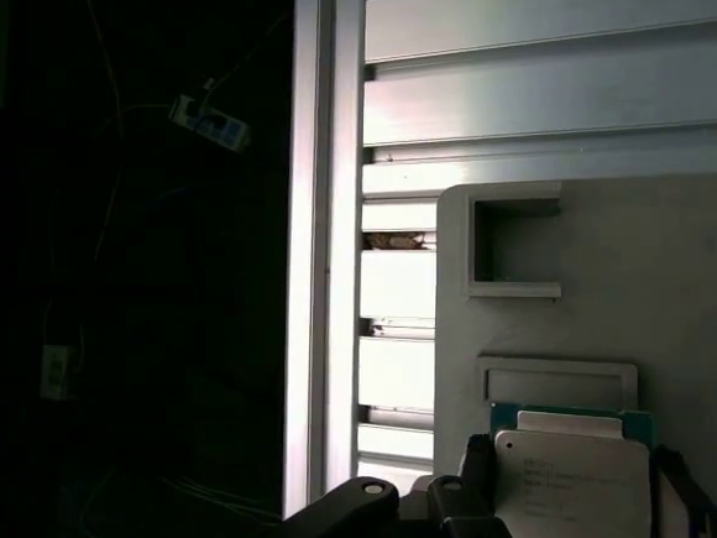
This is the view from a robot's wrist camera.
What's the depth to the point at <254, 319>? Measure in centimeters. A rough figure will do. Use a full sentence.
Relative to the camera, the point at <254, 319> sits at a depth of 116 centimeters.
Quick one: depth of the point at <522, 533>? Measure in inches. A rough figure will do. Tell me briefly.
The point at <522, 533> is at a depth of 5 inches.
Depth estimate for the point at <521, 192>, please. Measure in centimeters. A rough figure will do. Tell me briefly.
The depth of the point at <521, 192> is 16 centimeters.
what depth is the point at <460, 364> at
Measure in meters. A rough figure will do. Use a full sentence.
Relative to the camera, the point at <460, 364> sits at a depth of 0.18 meters.
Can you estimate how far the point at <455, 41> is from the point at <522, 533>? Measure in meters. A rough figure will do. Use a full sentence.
The point at <522, 533> and the point at <455, 41> are 0.17 meters apart.
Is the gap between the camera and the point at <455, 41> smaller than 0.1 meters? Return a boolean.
False
